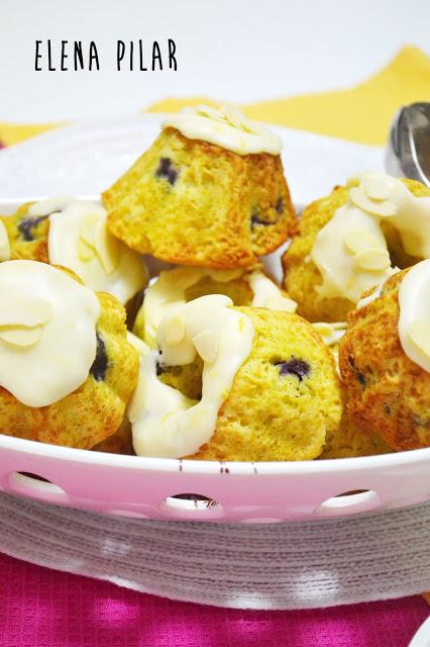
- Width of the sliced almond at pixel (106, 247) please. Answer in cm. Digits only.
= 0.8
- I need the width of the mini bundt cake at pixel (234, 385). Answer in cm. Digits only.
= 5.9
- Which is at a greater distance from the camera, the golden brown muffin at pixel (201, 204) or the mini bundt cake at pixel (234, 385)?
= golden brown muffin
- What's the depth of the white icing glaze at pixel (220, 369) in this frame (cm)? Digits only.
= 34.0
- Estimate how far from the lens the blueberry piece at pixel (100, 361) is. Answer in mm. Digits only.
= 342
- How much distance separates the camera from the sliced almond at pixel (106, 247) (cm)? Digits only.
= 40.7
